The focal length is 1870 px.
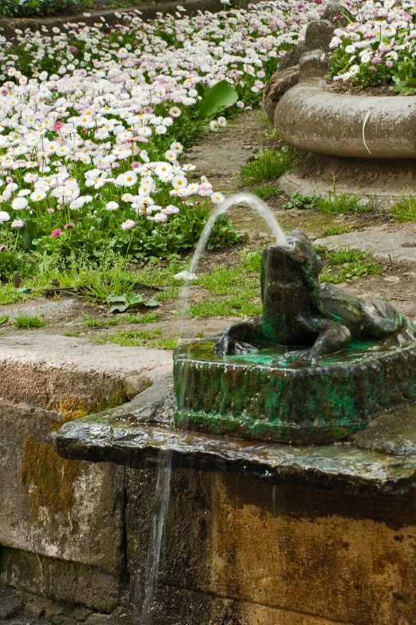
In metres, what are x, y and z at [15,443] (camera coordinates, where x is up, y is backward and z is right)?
(-0.52, -7.40, -0.76)

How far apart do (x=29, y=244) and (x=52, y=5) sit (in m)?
16.0

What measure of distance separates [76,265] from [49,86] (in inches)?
286

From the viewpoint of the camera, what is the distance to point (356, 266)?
35.9 ft

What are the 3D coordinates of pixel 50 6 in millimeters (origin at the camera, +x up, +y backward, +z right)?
(4625, -28359, -2385)

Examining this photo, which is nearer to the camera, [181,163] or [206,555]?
[206,555]

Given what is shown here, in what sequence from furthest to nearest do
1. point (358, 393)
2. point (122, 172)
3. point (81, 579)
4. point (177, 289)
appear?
point (122, 172) → point (177, 289) → point (81, 579) → point (358, 393)

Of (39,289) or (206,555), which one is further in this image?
(39,289)

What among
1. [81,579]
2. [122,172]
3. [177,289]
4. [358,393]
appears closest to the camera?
[358,393]

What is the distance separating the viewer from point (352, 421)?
5.30m

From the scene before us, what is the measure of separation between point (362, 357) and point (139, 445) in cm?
70

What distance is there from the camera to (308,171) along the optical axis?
15437 millimetres

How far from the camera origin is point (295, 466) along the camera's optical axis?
195 inches

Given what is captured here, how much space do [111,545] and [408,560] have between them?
5.49 feet

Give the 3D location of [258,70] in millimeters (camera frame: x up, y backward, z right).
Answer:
(2909, -22547, 610)

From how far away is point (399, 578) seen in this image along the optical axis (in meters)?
5.43

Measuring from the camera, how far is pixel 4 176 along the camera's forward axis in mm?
15062

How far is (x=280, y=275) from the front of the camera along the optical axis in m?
5.57

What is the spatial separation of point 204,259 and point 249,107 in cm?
845

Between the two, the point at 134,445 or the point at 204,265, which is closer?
the point at 134,445

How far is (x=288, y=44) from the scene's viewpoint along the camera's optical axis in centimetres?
2462

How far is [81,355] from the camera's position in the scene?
7.24 metres

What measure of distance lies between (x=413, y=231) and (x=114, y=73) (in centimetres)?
832
